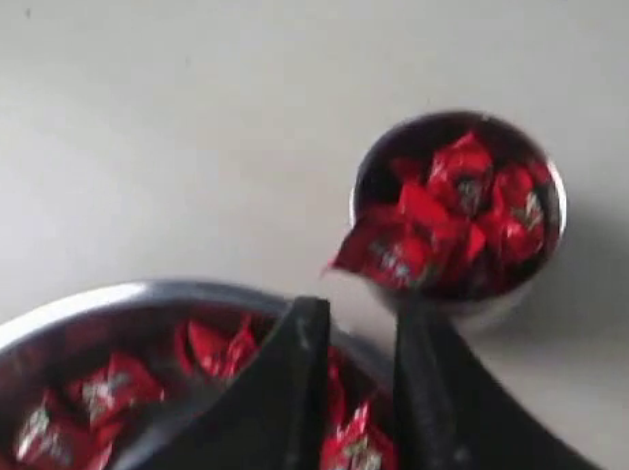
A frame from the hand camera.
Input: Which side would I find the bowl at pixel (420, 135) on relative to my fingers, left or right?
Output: Right.
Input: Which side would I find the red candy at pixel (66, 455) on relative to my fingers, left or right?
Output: Left.
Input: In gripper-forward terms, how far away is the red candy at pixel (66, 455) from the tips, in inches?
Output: Roughly 3.7 in.
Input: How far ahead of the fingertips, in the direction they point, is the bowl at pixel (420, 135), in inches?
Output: Roughly 4.2 in.
